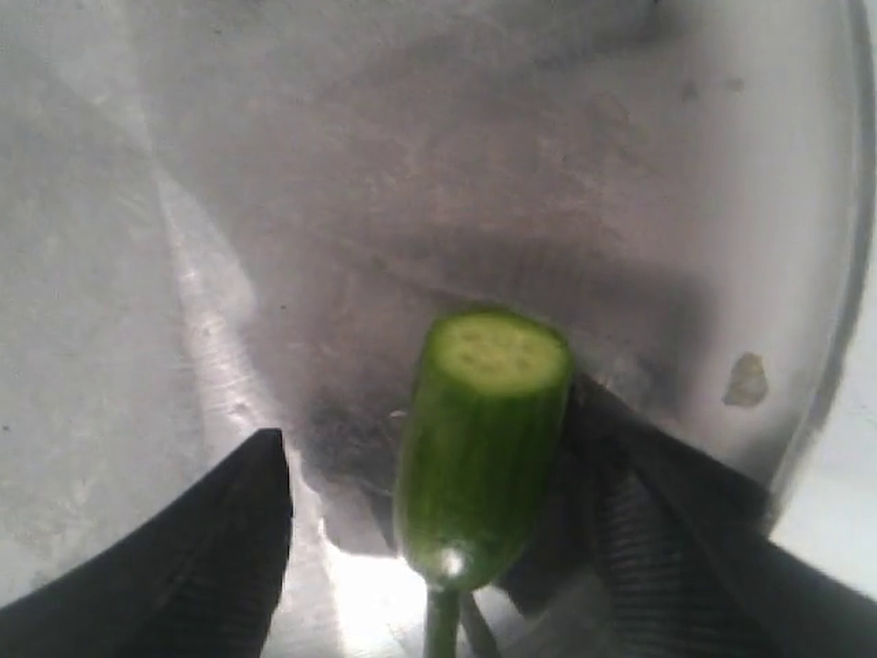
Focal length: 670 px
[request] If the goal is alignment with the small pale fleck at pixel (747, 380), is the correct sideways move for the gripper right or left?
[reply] right
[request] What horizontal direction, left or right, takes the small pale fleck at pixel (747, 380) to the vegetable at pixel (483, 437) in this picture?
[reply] left
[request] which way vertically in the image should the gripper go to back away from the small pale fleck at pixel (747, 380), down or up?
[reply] down
